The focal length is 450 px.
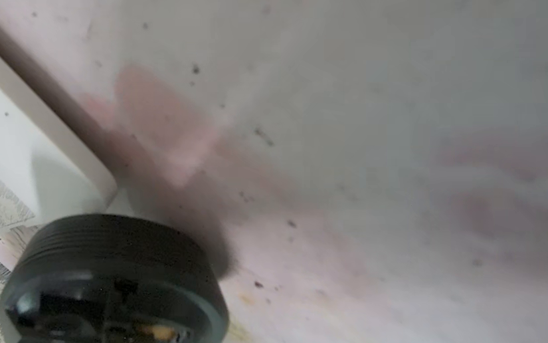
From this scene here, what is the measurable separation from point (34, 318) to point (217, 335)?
0.149ft

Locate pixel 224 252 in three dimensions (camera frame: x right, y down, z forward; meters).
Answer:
(-0.013, 0.020, 0.120)

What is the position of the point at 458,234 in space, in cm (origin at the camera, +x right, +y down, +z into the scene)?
(2.3, 0.8, 7.3)

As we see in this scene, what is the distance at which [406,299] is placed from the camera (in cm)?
9.4

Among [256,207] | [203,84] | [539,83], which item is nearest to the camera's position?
[539,83]

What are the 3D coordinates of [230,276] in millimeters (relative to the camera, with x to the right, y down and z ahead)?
(-13, 27, 131)

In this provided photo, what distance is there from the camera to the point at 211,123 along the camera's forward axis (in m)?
0.08

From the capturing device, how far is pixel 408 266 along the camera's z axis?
85mm

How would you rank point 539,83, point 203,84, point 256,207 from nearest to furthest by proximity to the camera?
point 539,83 < point 203,84 < point 256,207

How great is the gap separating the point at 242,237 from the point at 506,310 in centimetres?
4.8

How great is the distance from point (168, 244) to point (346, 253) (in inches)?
1.53

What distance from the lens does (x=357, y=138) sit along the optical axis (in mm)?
67

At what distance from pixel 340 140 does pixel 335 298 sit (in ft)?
0.16

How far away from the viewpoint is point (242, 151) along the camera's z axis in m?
0.08

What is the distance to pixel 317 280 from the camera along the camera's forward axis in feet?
0.35

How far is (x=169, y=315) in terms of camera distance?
0.10 metres

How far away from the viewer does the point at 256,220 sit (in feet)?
0.32

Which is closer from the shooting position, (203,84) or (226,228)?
(203,84)

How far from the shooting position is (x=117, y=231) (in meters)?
0.10

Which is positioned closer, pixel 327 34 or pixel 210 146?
pixel 327 34

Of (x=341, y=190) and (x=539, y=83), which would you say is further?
(x=341, y=190)

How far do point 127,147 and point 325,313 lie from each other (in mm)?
59
